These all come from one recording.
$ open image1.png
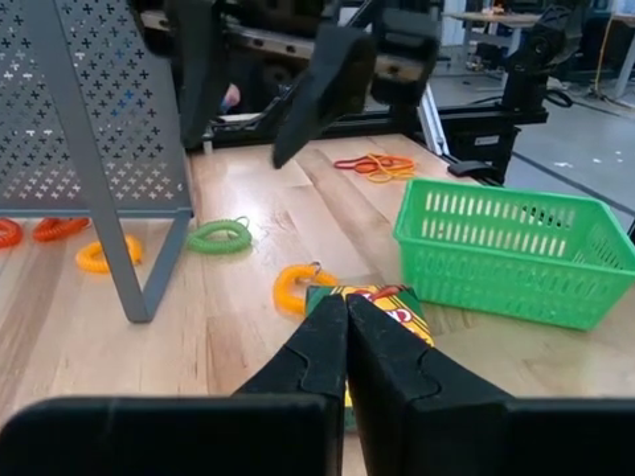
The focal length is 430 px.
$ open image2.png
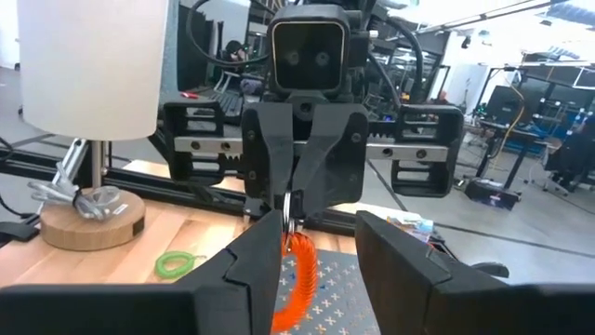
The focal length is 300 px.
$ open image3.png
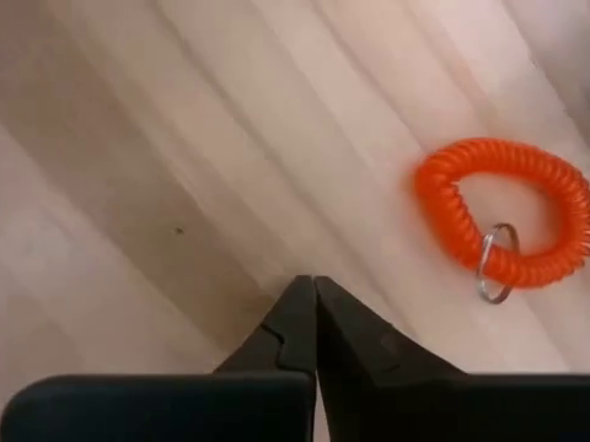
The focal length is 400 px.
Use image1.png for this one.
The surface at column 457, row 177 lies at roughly 531 millimeters from the camera.
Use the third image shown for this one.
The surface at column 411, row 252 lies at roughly 120 millimeters from the camera.
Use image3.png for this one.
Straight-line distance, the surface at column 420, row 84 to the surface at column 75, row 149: 100 millimeters.
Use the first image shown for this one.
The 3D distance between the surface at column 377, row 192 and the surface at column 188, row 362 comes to 301 millimeters.
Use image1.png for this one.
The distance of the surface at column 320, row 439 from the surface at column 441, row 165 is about 565 millimeters.
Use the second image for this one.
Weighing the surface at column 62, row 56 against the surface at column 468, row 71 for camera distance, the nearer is the surface at column 62, row 56.
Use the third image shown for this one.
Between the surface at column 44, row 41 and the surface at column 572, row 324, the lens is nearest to the surface at column 44, row 41.
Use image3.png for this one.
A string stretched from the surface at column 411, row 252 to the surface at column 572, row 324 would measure 63 millimeters.
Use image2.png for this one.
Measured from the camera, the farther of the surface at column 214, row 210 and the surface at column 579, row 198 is the surface at column 579, row 198.
